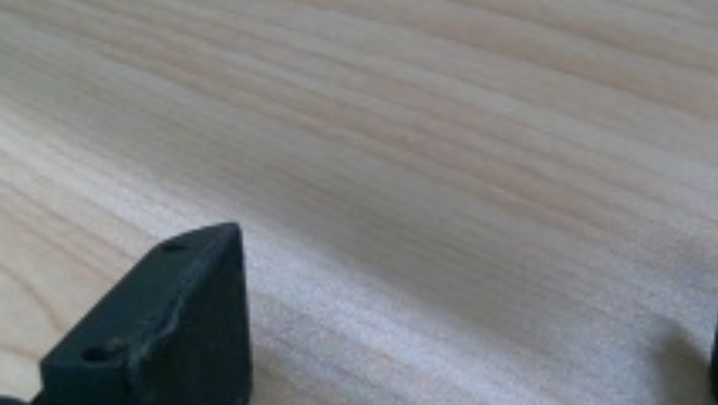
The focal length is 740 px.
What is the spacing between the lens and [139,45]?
0.14 meters

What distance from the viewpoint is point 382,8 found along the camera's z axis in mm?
143

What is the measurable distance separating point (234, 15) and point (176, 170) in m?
0.04

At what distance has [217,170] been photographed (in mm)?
126

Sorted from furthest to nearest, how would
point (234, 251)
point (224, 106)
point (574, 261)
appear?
point (224, 106) → point (574, 261) → point (234, 251)

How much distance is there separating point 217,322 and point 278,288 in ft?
0.10

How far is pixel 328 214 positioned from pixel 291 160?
0.01 m

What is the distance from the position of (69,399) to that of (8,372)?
0.173ft

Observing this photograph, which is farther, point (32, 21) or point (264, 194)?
point (32, 21)

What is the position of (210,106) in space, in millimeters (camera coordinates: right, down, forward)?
(-26, -17, 133)

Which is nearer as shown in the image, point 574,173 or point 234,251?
point 234,251

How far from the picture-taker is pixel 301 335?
10.9 centimetres

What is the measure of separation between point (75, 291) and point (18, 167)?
0.090 feet

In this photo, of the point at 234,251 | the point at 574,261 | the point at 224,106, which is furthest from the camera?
the point at 224,106

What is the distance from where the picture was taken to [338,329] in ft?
0.36

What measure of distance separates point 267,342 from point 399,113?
0.05 m

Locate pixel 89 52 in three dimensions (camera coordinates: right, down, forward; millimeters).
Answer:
(-49, -27, 142)

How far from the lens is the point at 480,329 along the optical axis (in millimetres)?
108

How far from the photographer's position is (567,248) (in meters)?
0.11

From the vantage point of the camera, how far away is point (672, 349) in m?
0.10

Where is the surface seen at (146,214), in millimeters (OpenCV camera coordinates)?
(-34, 2, 122)

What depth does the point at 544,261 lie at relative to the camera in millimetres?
113
